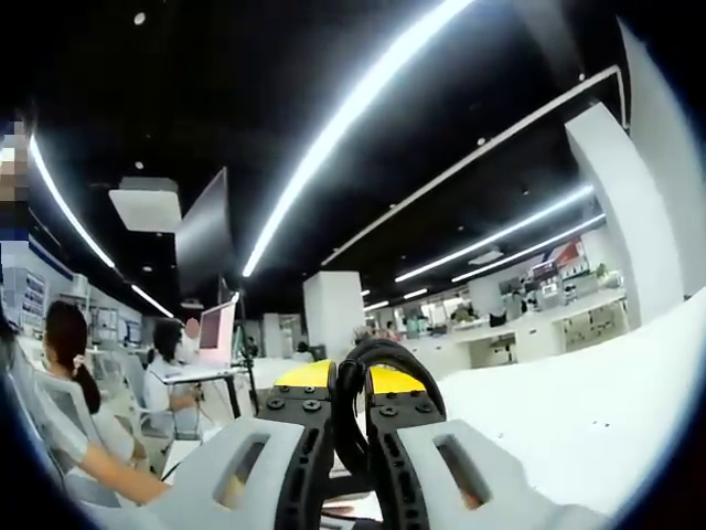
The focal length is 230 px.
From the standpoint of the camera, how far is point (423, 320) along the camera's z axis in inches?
172.93

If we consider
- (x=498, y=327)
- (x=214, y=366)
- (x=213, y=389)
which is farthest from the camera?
(x=498, y=327)

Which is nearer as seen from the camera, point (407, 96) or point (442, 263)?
point (407, 96)

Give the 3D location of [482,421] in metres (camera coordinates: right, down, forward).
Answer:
(0.307, 0.366, 0.387)

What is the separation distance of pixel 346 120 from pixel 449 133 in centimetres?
124.3

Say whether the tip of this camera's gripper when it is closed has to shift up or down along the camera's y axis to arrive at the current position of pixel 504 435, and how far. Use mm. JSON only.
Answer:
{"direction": "down", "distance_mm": 279}

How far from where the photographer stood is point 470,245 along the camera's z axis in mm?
4352

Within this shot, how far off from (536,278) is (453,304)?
1.930 meters

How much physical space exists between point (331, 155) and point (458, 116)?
148.0cm

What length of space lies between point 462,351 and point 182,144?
3925 millimetres

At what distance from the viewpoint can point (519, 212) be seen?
11.118 feet

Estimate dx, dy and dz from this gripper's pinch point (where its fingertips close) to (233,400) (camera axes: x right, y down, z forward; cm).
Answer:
(-49.9, 51.0, 63.1)

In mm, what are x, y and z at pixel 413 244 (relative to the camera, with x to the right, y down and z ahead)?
(1225, -385, 4476)

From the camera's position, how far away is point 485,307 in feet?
14.172

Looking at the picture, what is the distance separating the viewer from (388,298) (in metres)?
5.243

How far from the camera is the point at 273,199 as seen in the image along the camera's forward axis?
2.923 metres

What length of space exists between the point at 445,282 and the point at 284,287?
3862 mm

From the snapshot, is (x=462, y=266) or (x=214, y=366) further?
(x=462, y=266)

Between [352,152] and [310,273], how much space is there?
337.0 cm

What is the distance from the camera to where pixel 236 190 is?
104.14 inches

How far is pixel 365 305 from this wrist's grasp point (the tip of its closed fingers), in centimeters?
538.2

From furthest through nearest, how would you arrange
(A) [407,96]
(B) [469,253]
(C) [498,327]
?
(B) [469,253] → (C) [498,327] → (A) [407,96]

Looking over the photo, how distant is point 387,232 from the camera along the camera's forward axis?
13.315 feet

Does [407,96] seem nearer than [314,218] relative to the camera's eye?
Yes

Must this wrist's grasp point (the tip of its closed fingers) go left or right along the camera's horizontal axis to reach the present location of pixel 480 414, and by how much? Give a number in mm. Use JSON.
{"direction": "right", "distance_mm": 313}

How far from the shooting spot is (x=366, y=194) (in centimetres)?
312.9

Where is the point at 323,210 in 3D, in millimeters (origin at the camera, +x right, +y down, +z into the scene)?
(-397, -790, 3356)
